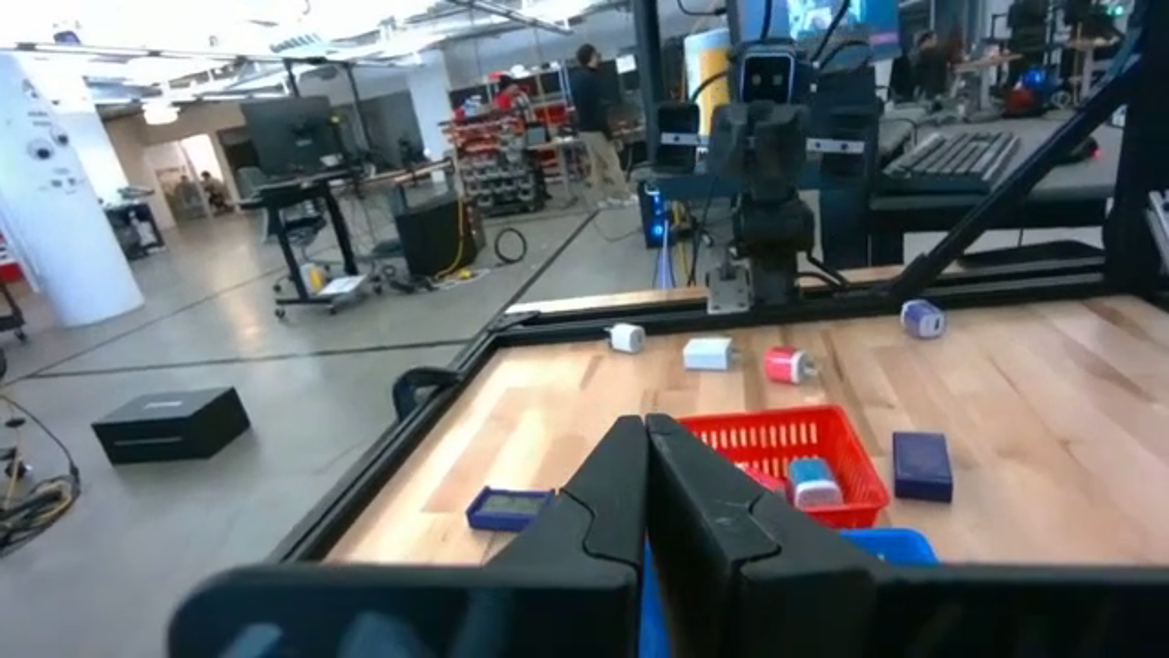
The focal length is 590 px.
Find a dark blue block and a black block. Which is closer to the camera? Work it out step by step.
Dark blue block: at (923, 476), depth ≈ 39.5 cm
Black block: at (172, 426), depth ≈ 248.7 cm
Depths: 39.5 < 248.7
Answer: dark blue block
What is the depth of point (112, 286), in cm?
449.0
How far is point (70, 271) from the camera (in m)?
4.304
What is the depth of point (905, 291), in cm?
67.6
